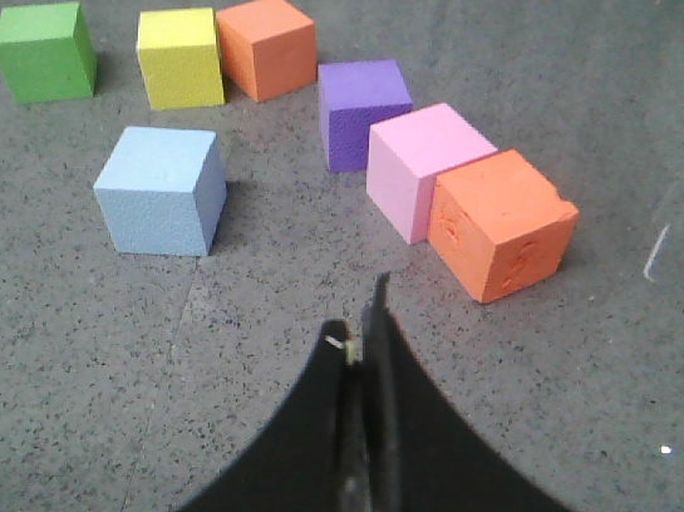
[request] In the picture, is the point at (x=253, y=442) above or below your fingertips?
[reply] below
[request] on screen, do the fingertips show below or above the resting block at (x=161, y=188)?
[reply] below
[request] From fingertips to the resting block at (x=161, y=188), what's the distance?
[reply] 277mm
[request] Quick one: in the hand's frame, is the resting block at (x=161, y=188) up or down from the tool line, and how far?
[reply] 53mm down
